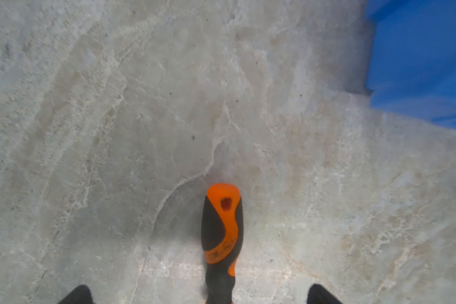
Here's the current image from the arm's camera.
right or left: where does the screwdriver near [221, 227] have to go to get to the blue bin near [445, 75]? right
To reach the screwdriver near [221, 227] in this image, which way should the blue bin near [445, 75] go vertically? down
